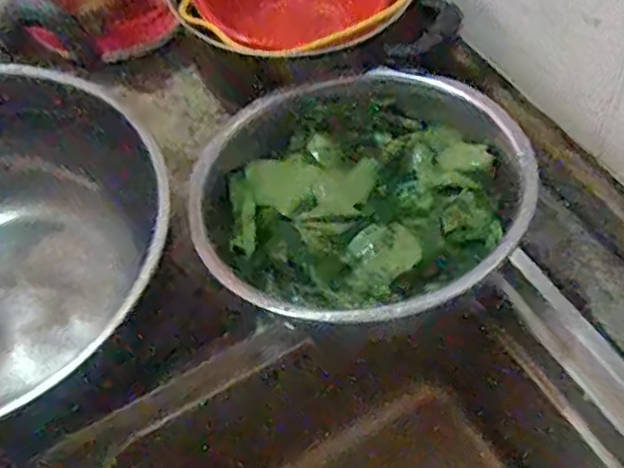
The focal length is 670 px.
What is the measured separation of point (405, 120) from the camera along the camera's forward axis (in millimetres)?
621

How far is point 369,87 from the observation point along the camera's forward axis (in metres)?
0.630

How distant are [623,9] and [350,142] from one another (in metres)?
0.243

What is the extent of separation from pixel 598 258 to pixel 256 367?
1.044 feet

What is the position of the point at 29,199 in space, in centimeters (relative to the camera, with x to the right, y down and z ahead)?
(-26.0, -3.0, 67.2)

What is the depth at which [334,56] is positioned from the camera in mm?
636

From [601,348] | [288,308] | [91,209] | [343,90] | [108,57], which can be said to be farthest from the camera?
[108,57]

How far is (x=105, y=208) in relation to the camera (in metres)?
0.706

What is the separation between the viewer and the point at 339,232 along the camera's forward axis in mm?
557

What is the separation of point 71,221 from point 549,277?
1.512ft

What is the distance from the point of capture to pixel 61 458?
532mm

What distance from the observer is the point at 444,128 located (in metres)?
0.611

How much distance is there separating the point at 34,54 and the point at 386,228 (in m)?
0.424

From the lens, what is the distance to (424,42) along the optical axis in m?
0.634

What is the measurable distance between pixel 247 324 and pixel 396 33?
299 mm

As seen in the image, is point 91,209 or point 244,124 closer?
point 244,124

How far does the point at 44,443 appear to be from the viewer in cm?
53.4

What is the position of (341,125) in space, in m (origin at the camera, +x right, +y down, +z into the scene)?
(0.028, -0.096, 0.619)

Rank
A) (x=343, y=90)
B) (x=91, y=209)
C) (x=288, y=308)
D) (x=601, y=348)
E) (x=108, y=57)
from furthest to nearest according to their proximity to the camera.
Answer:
(x=108, y=57), (x=91, y=209), (x=343, y=90), (x=601, y=348), (x=288, y=308)

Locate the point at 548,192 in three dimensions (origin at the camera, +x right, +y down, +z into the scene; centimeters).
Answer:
(21.8, -3.9, 60.9)

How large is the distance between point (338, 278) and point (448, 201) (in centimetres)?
11.8

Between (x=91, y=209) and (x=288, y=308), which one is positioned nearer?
(x=288, y=308)

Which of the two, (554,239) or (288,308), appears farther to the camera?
(554,239)
